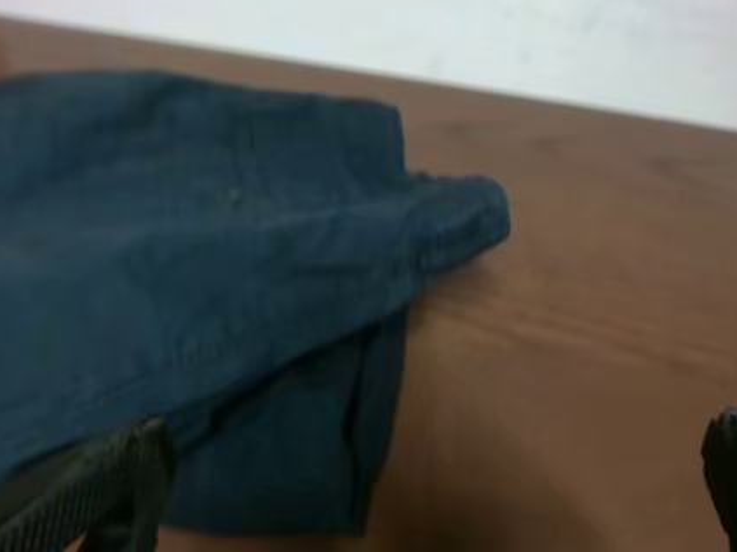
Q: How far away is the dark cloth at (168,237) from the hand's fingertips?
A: 160 millimetres
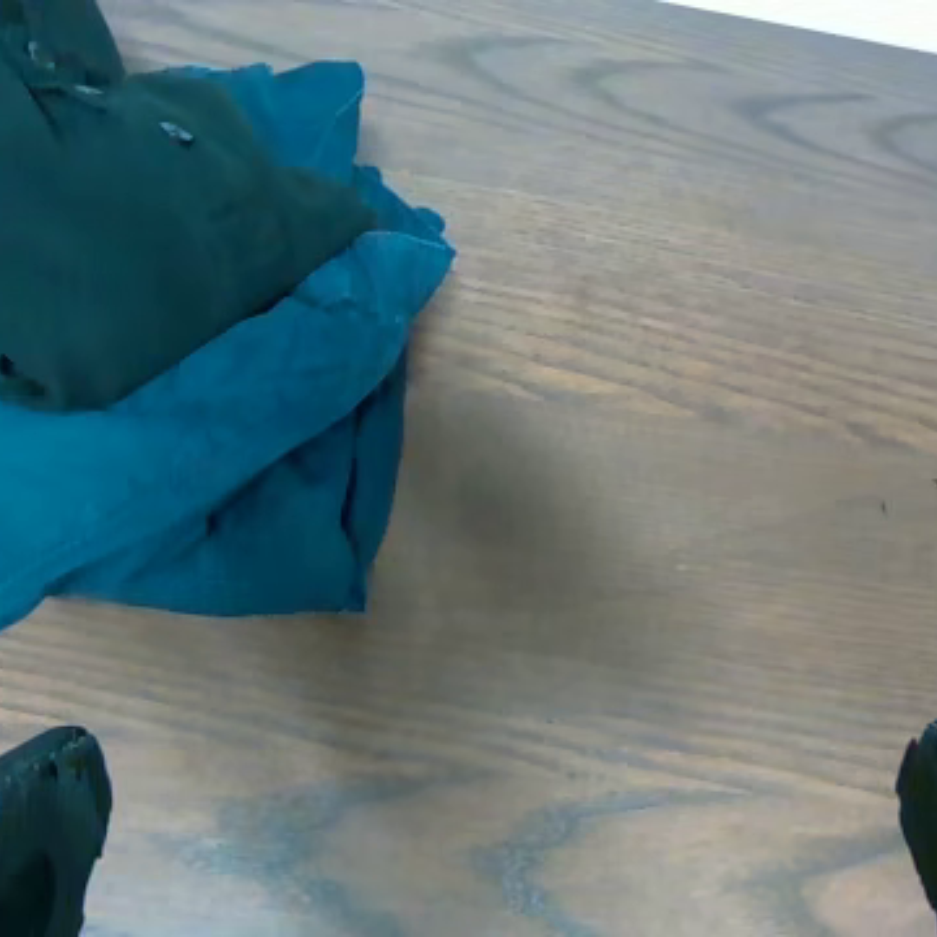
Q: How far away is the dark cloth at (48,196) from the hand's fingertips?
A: 266 millimetres
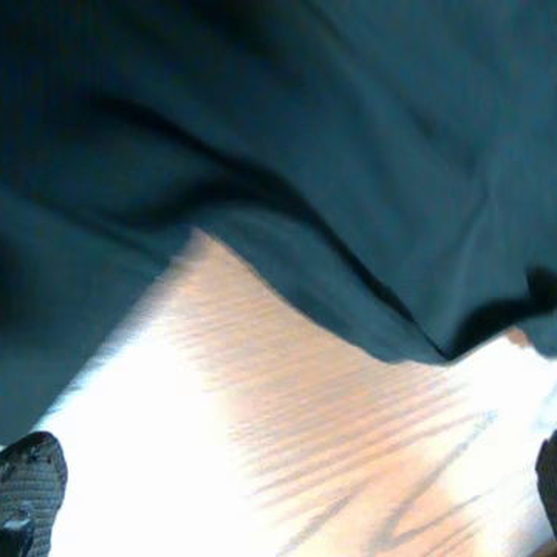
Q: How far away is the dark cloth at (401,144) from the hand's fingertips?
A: 145 millimetres
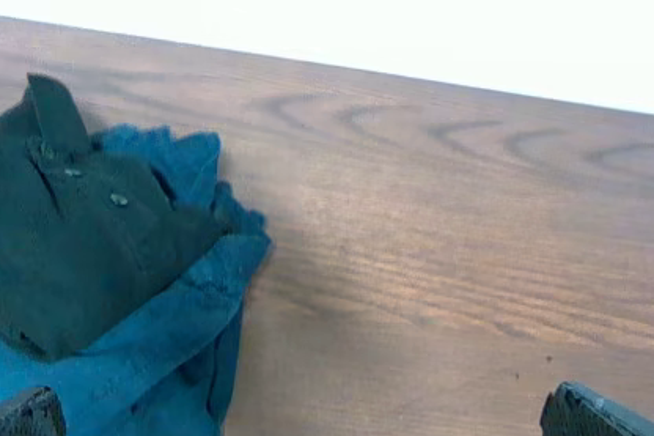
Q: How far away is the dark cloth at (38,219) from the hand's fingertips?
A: 276 millimetres
